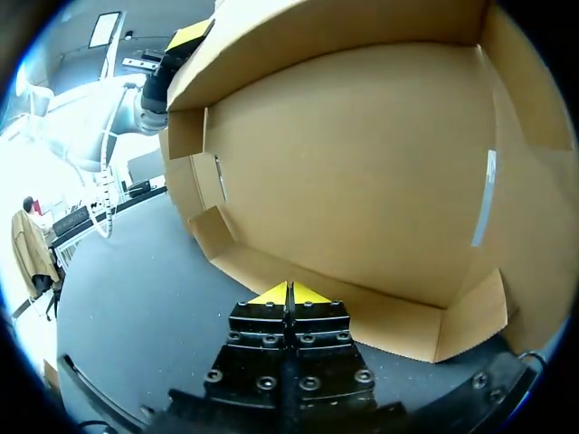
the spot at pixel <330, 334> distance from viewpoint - 7 cm
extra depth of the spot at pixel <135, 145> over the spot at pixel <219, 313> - 191 cm
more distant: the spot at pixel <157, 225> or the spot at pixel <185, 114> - the spot at pixel <157, 225>
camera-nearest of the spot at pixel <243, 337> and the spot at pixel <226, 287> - the spot at pixel <243, 337>
